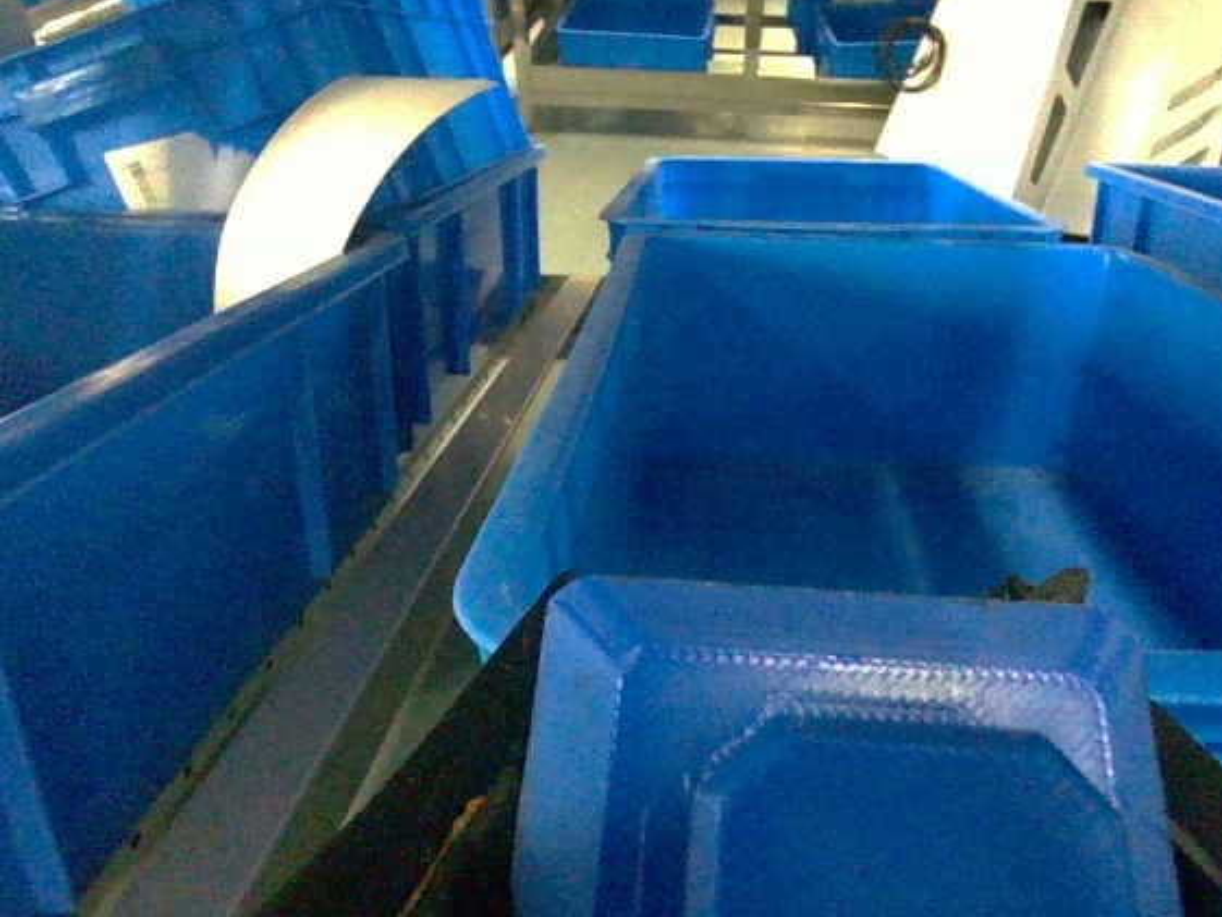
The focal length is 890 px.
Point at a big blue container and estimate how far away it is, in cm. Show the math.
Location: (776, 752)
Endpoints: (530, 748), (1153, 748)
Size in the image = 1153 - 530 = 623 px
Physical size: about 4.4 cm
Depth = focal length * physical size / size in the image = 890 * 4.4 / 623 = 6.3 cm
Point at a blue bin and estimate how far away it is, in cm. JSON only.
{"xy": [756, 197], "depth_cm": 99.6}
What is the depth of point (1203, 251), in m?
0.742
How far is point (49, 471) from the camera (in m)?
0.246
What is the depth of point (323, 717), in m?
0.350
